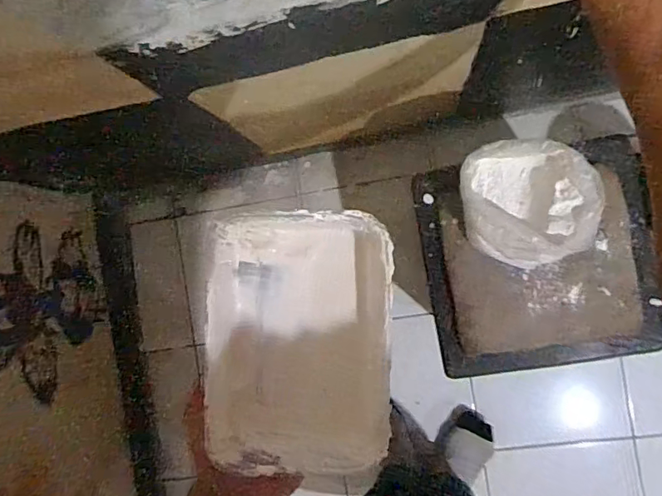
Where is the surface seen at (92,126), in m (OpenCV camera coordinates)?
(-0.401, -0.203, 0.875)

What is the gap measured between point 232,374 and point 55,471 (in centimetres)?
69.2

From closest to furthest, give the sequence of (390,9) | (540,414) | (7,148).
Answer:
(390,9) → (7,148) → (540,414)

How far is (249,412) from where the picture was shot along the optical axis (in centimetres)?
36.6

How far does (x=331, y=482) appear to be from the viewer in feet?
3.356

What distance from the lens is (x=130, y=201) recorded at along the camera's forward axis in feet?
3.192

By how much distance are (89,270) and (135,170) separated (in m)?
0.211

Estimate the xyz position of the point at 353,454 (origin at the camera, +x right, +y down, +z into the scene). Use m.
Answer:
(0.016, 0.146, 0.368)

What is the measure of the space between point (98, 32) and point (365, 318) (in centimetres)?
35.0

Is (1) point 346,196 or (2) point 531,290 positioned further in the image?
(1) point 346,196

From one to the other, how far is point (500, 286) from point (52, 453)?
773 mm

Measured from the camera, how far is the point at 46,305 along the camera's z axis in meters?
0.911

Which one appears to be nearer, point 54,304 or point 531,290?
point 531,290

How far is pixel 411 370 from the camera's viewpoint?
112.3cm

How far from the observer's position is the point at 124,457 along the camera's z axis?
1000 millimetres

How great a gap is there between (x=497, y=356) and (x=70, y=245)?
29.25 inches

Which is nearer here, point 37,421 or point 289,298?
point 289,298

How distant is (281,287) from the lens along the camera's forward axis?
1.216 ft

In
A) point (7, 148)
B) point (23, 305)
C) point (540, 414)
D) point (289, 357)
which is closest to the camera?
point (289, 357)

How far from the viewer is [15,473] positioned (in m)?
0.797

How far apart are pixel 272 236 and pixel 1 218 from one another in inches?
26.15

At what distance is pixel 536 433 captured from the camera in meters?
1.001

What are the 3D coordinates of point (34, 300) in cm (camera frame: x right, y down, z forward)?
(-50.8, 9.0, 89.2)
